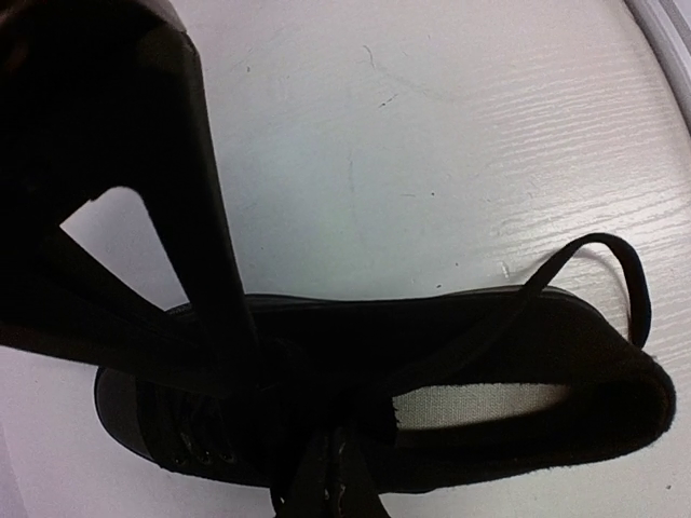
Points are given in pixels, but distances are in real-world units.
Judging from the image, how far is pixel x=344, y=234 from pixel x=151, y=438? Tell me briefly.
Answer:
Straight line: 13.3 centimetres.
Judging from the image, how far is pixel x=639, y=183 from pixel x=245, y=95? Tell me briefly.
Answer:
Straight line: 20.9 centimetres.
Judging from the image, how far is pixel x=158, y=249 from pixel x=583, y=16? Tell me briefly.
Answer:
Straight line: 27.5 centimetres.
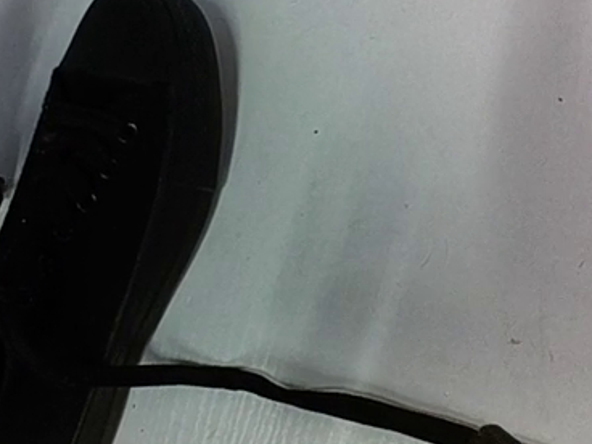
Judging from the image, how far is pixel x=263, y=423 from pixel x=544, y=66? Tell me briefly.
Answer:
Straight line: 17.8 centimetres.
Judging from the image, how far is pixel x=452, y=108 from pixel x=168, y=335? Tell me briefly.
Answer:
Straight line: 15.2 centimetres.
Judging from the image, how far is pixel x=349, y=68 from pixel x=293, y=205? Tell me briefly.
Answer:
Straight line: 6.1 centimetres.
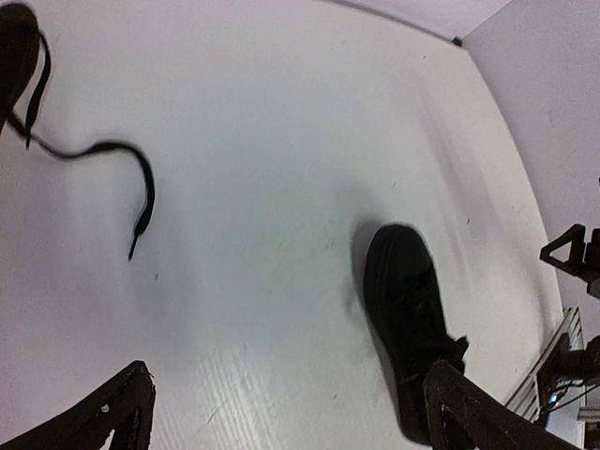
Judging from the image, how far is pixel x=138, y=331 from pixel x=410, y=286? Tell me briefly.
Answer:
Straight line: 23.3 centimetres.
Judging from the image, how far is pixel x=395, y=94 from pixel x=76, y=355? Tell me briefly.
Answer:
Straight line: 48.8 centimetres.
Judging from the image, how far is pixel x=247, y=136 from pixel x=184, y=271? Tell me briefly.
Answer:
Straight line: 14.1 centimetres.
